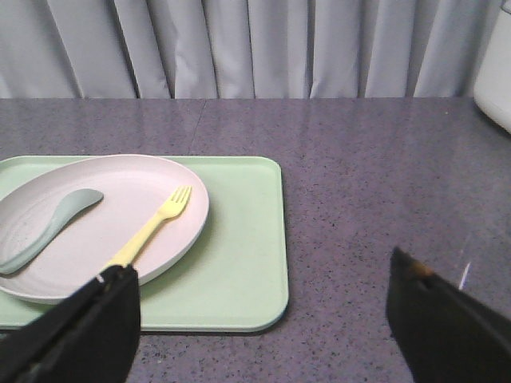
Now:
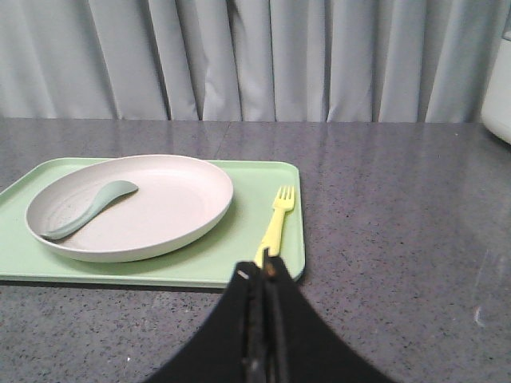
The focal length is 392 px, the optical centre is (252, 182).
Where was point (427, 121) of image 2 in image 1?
[416, 96]
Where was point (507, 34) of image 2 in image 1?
[506, 5]
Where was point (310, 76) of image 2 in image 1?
[292, 47]
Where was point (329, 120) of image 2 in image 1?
[312, 97]
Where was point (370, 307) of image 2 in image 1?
[359, 348]
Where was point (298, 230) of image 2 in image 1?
[280, 248]
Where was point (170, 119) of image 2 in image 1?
[139, 97]
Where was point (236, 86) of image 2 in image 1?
[210, 60]
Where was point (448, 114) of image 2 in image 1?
[438, 87]
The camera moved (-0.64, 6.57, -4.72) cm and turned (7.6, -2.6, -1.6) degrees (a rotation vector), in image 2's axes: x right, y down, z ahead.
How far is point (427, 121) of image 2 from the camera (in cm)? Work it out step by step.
Same point in image 1: (416, 96)
Lens distortion: small
With the camera's turn undone = (416, 96) rotated by (-7.6, 2.6, 1.6) degrees = (436, 153)
Parallax in y = 153 − 121 = 32 px
Pixels from centre = 153 − 182 = -29 px
Depth = (focal length × move down − pixels from centre × move ahead) / parallax = (392 × 6.57 − (-29) × (-4.72)) / 32 = (2575.44 − 136.88) / 32 = 2438.56 / 32 = 76.2 cm
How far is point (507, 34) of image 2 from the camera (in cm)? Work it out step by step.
Same point in image 1: (506, 5)
Lens distortion: small
With the camera's turn undone = (506, 5) rotated by (-7.6, 2.6, 1.6) degrees = (523, 67)
Parallax in y = 67 − 34 = 33 px
Pixels from centre = 67 − 182 = -115 px
Depth = (focal length × move down − pixels from centre × move ahead) / parallax = (392 × 6.57 − (-115) × (-4.72)) / 33 = (2575.44 − 542.8) / 33 = 2032.64 / 33 = 61.6 cm
